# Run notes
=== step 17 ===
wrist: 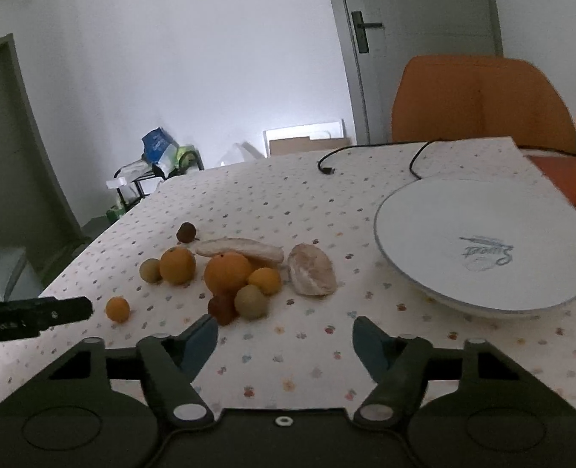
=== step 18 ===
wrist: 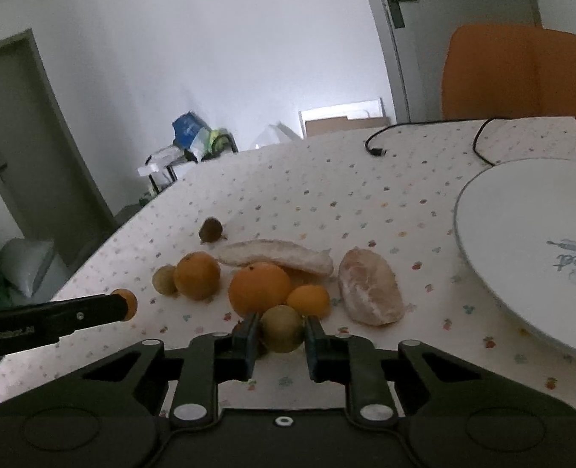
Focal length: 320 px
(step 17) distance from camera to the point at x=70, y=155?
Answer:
2.211 meters
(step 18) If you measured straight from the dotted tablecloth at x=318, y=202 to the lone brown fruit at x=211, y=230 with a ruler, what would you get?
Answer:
0.110 meters
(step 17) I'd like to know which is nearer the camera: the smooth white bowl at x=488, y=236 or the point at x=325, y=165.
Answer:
the smooth white bowl at x=488, y=236
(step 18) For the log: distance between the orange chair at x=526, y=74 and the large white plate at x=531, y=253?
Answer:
0.559 meters
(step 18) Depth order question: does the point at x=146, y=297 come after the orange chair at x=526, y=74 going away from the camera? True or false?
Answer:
false
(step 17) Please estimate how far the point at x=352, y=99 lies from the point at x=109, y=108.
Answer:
1.664 meters
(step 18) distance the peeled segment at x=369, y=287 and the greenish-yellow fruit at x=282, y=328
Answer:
0.080 meters
